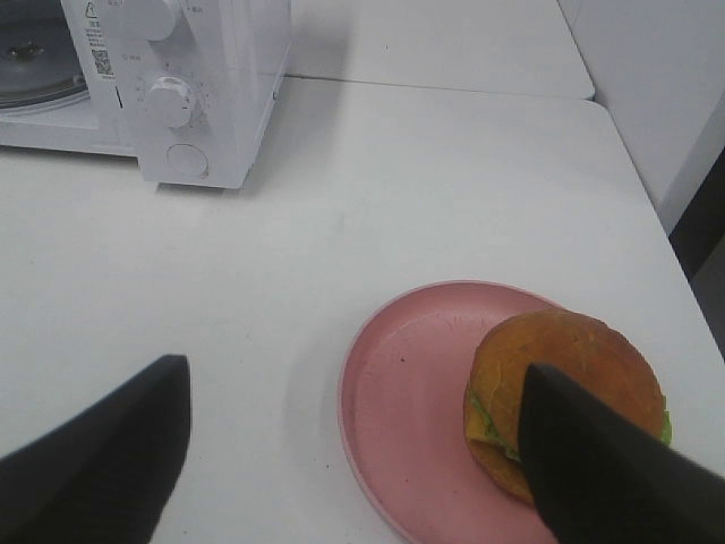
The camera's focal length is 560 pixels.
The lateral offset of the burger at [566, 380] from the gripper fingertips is 0.041 m right.
